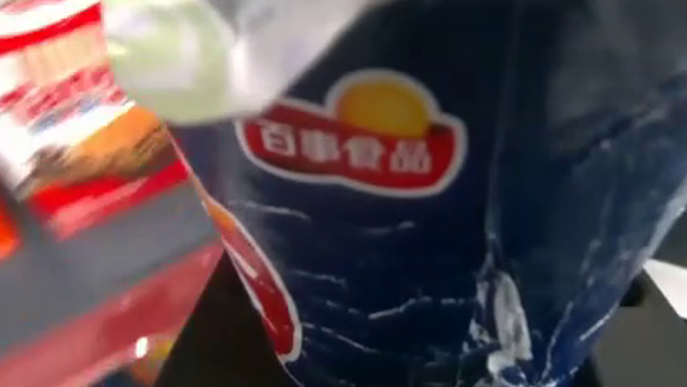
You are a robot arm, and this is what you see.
the surface at 5,238 observed depth:
35 cm
the surface at 104,320 observed depth:
34 cm
the surface at 139,260 observed depth:
35 cm
the surface at 42,12 observed depth:
27 cm
the surface at 61,166 observed depth:
33 cm
